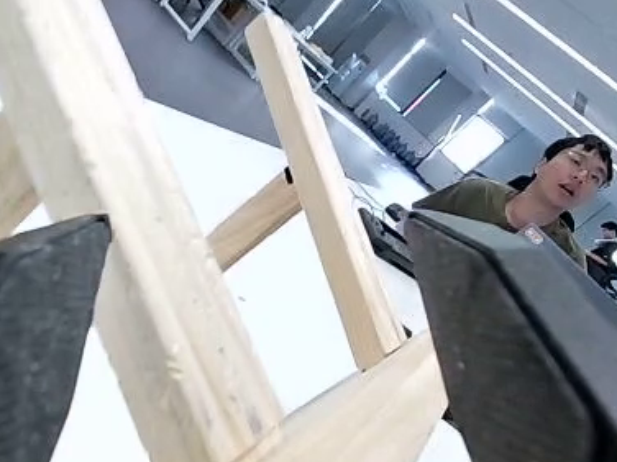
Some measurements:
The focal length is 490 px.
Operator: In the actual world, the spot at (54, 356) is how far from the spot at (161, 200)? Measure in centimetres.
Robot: ~6.4 centimetres
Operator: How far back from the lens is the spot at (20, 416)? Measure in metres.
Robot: Depth: 0.067 metres.
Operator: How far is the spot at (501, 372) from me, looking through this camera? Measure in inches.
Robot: Somewhere near 2.6 inches.
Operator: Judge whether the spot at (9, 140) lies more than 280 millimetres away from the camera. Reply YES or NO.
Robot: NO
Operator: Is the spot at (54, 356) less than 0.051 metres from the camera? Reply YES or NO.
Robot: NO
